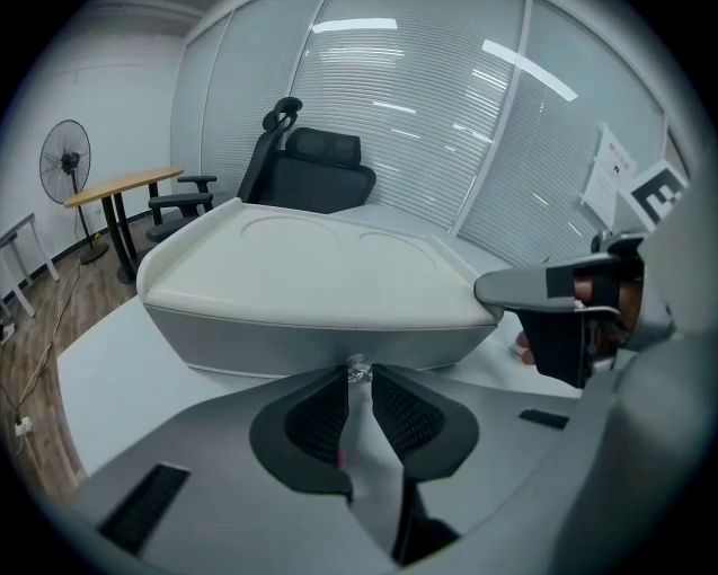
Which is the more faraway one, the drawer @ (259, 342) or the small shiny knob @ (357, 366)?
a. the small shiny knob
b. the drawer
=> a.
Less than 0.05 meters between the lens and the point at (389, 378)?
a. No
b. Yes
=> a.
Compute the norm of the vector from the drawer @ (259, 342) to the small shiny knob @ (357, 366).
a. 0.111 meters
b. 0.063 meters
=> b.
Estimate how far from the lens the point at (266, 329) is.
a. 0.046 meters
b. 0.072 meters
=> b.
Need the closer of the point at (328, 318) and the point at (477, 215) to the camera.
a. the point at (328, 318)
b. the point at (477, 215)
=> a.
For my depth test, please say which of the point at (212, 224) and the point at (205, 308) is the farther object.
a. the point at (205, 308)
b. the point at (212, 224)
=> b.
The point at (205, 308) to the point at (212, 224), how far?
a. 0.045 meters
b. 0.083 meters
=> b.
